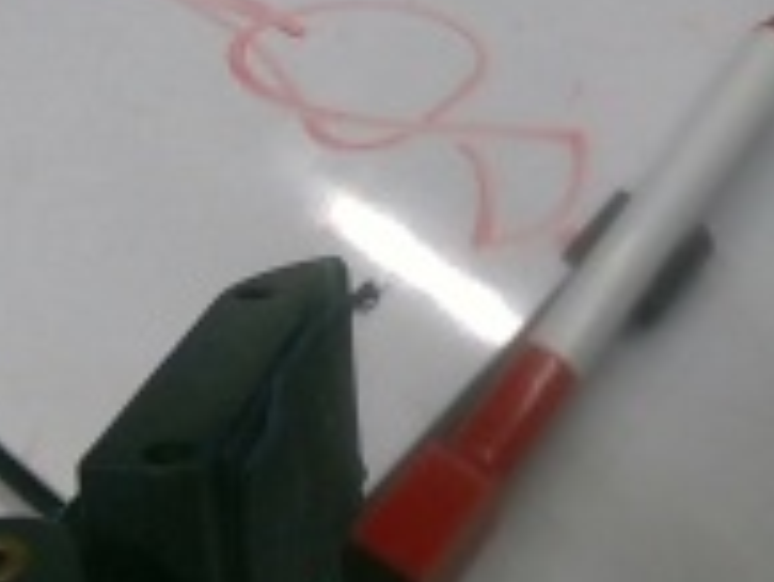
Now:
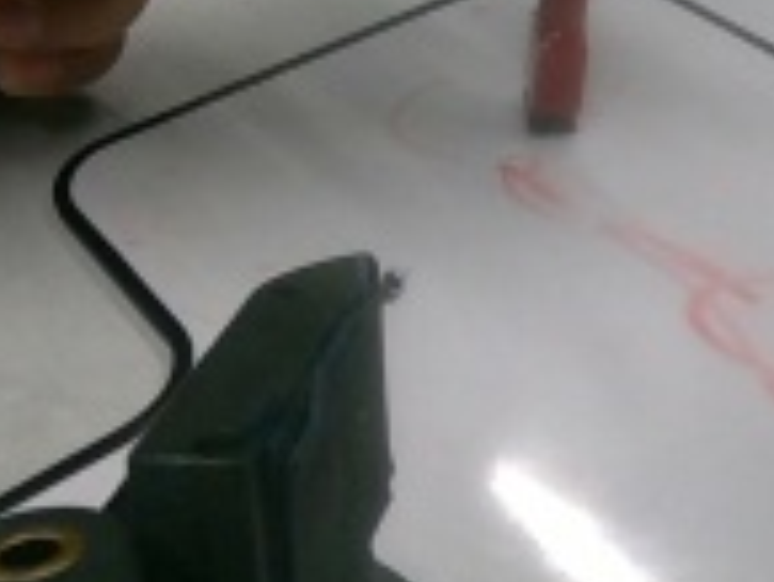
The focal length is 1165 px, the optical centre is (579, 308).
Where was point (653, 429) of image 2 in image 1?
[188, 188]
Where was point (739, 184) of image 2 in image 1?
out of view
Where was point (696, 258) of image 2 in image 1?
out of view
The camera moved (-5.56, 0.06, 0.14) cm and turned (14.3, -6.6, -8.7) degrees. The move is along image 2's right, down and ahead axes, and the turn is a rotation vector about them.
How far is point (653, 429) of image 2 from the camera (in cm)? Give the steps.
Match in image 1: (188, 188)
Lens distortion: small
With the camera's turn undone = (188, 188) rotated by (-14.3, 6.6, 8.7) degrees = (332, 432)
Parallax in x = 332 - 653 = -321 px
Pixels from centre = 332 - 579 = -247 px
Depth = (focal length × move right - pixels from centre × move ahead) / parallax = (1165 × (-5.56) - (-247) × 0.14) / (-321) = (-6477.4 - (-34.58)) / (-321) = -6442.82 / (-321) = 20.1 cm
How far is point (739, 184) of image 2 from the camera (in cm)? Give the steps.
Match in image 1: out of view, so can't triangulate
Depth by eye ≈ 24.9 cm
